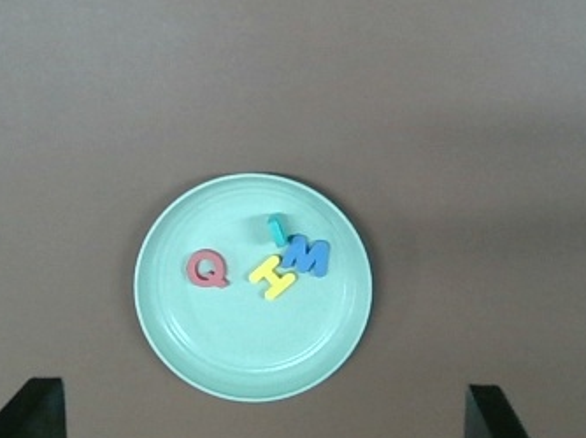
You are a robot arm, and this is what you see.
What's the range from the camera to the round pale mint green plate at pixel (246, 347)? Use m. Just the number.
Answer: 0.60
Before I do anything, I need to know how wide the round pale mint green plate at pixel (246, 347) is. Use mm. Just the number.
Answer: 199
